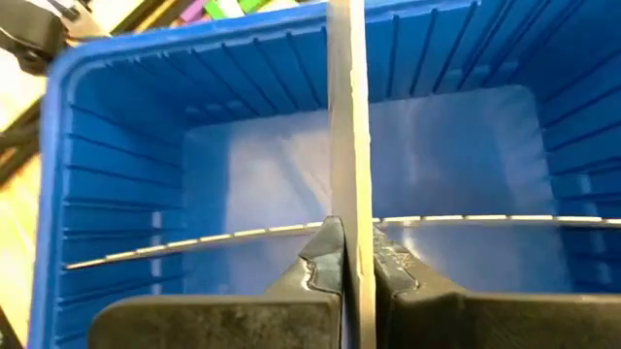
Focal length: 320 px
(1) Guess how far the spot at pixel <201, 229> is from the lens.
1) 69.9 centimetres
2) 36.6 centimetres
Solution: 2
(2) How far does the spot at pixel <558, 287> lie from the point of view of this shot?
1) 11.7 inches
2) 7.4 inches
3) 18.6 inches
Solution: 1
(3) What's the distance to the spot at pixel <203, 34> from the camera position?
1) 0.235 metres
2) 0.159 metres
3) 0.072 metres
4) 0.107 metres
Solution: 1
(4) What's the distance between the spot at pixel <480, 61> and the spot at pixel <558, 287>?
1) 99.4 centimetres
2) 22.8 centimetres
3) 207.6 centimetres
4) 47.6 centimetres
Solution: 2
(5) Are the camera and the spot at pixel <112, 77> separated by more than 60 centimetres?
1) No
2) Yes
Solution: 1
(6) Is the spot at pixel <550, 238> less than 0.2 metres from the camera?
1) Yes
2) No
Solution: 2
